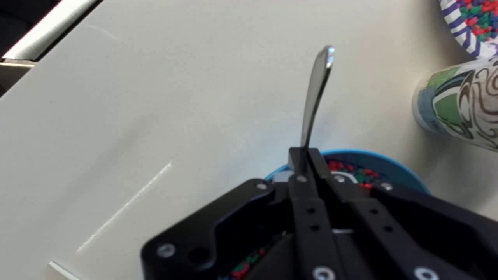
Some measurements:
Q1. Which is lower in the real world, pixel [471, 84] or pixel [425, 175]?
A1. pixel [425, 175]

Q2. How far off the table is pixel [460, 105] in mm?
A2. 55

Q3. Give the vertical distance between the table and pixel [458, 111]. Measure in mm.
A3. 54

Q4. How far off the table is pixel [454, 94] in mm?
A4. 48

